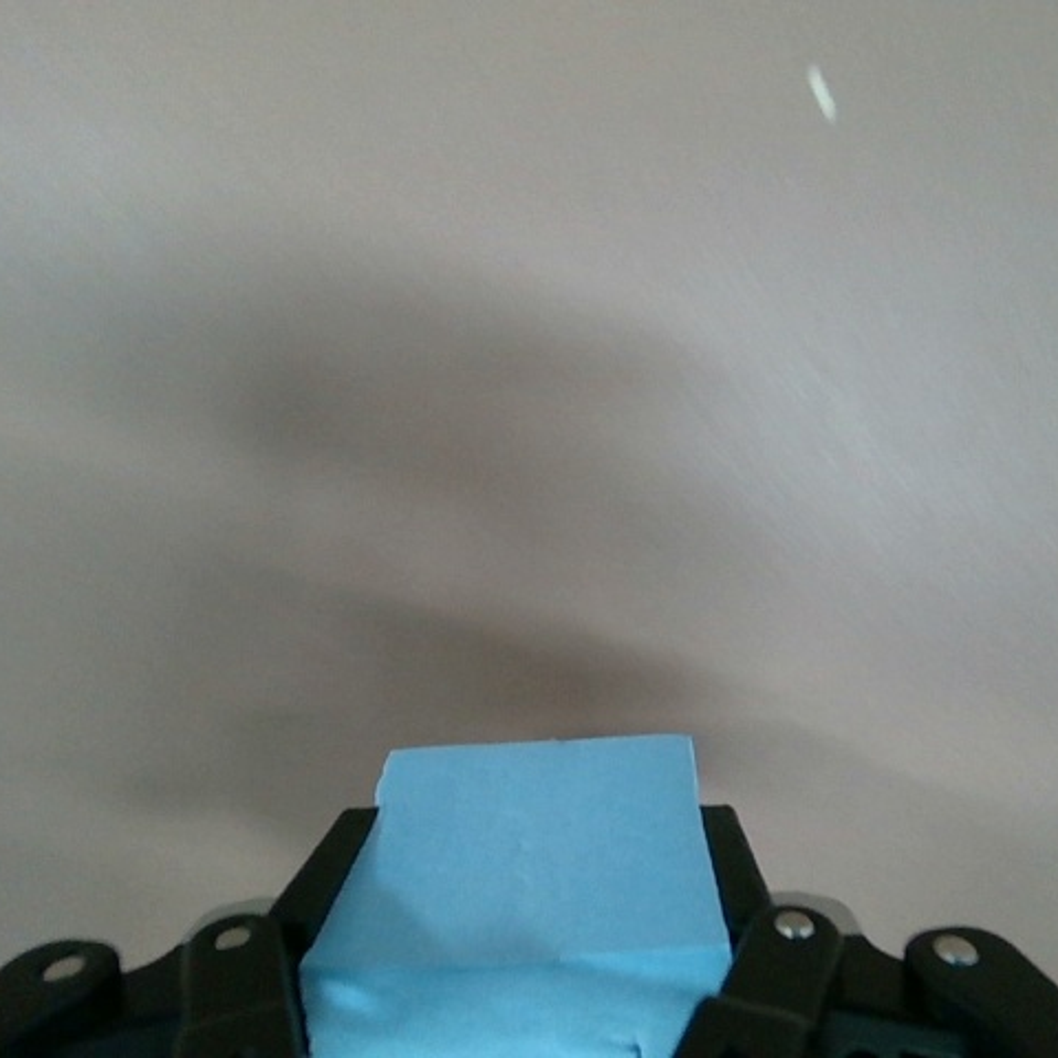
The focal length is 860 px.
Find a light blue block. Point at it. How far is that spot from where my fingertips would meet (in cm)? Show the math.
Where the fingertips would meet: at (537, 843), depth: about 16.4 cm
Light blue block: at (527, 909), depth: about 12.0 cm
Forward = object depth - fingertip depth = 12.0 - 16.4 = -4.4 cm
Right of the fingertips: about 0.1 cm
Down from the fingertips: about -0.7 cm
Total distance = sqrt(forward^2 + right^2 + down^2) = sqrt((-4.4)^2 + 0.1^2 + (-0.7)^2) = 4.5 cm
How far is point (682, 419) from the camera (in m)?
0.193
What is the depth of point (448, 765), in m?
0.157
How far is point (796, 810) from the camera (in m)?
0.209
